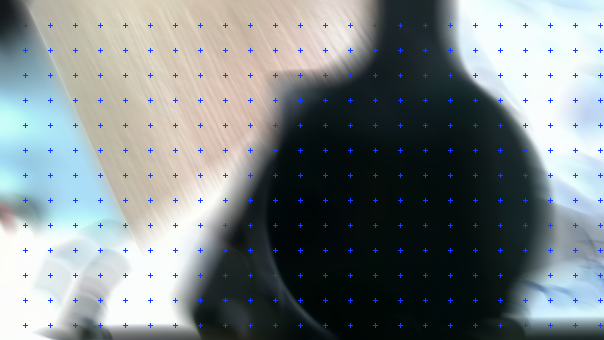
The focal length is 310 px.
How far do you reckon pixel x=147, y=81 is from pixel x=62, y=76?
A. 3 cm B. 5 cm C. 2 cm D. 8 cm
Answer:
D. 8 cm
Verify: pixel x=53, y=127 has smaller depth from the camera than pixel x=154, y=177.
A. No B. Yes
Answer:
A. No
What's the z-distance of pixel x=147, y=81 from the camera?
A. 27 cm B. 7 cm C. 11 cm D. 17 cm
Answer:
A. 27 cm
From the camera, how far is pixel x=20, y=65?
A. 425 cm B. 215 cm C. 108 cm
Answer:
C. 108 cm
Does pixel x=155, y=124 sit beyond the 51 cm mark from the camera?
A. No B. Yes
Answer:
A. No
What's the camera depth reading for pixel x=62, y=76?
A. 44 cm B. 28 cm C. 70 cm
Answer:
B. 28 cm
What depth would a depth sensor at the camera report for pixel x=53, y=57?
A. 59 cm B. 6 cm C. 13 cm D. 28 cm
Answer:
D. 28 cm
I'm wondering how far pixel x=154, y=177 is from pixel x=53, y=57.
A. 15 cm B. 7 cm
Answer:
A. 15 cm
